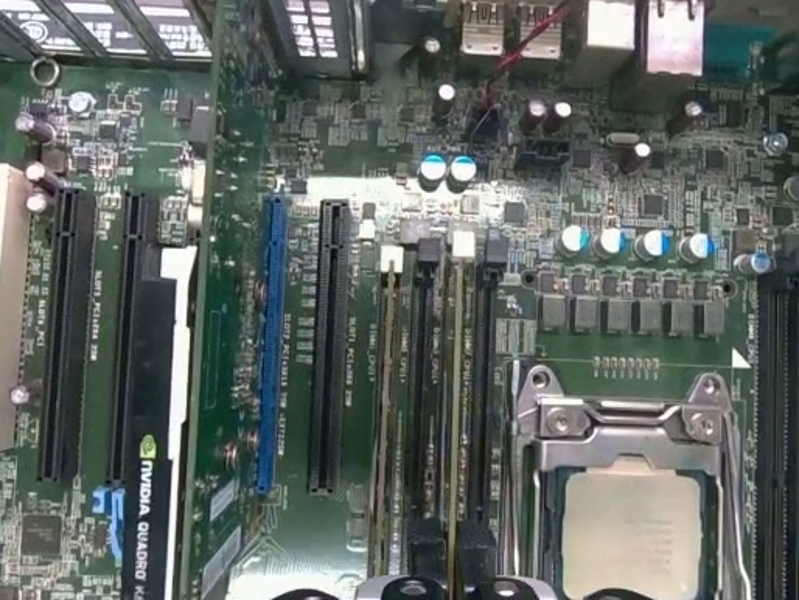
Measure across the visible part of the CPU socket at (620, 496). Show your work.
Real size ≈ 7.2 cm
Endpoints: (517, 491), (742, 503)
Apparent size = √((742 − 517)² + (503 − 491)²) = 225 px
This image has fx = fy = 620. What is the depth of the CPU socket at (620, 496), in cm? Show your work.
Distance = focal length × real size ÷ apparent size = 620 × 7.2 ÷ 225 = 19.8 cm
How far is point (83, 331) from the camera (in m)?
0.19
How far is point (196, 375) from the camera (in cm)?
12.5
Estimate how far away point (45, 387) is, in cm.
18.6
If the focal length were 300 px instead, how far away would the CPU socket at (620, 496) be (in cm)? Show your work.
Distance = focal length × real size ÷ apparent size = 300 × 7.2 ÷ 225 = 9.6 cm
